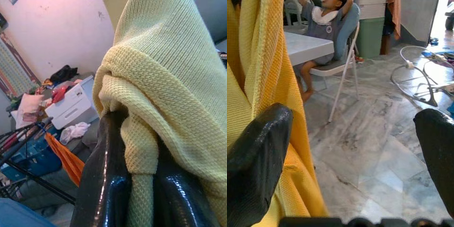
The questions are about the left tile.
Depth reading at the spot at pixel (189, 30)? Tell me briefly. The spot at pixel (189, 30) sits about 0.080 metres away.
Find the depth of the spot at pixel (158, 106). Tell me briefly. 0.062 metres or so.
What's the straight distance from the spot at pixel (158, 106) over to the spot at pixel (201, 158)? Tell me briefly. Straight line: 0.021 metres.
